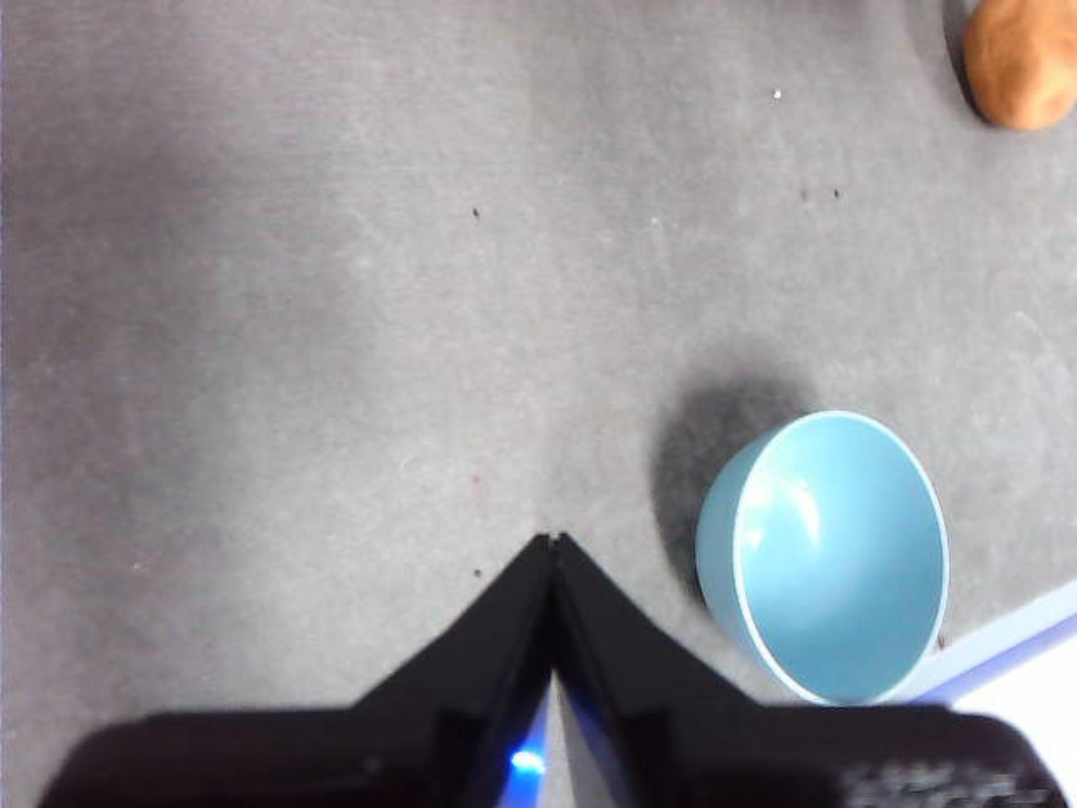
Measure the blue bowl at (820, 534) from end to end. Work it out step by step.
True size: about 11.7 cm
Endpoints: (729, 462), (932, 640)
Apparent size = sqrt((932 - 729)^2 + (640 - 462)^2) = 270 px
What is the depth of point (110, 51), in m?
0.266
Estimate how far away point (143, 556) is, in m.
0.252
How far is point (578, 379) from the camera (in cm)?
33.2
